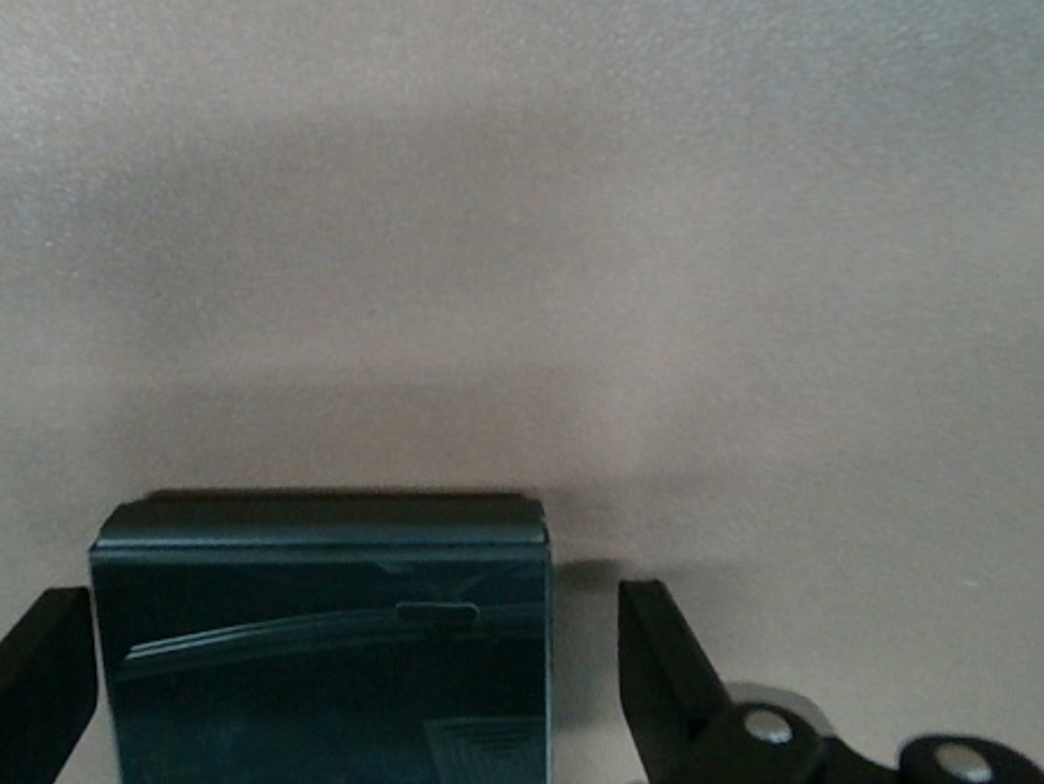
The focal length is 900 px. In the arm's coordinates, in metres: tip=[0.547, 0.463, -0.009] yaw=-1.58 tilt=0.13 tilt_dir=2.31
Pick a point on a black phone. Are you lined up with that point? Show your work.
Black phone: at (321, 679)
Spot straight below the gripper: (357, 600)
Offset right in the image ≈ 0.000 m
Offset up in the image ≈ 0.006 m (measured in the arm's xy plane; from this camera angle, the point appears below the landing spot)
Image right, in the arm's axes = (cos(yaw), sin(yaw)) = (cos(-1.58), sin(-1.58)) = (-0.009, -1.000)
Image up, in the arm's axes = (-sin(yaw), cos(yaw)) = (1.000, -0.009)
Move = offset right × image right + offset up × image up = 0.000 × (-0.009, -1.000) + 0.006 × (1.000, -0.009) = (0.006, 0.000) m
Goal = tip + move = (0.547, 0.463) + (0.006, 0.000) = (0.553, 0.463) m
Distance to move = √(0.006² + 0.000²) = 0.006 m
Lined up (within 0.02 m)? 0.006 < 0.02, so yes
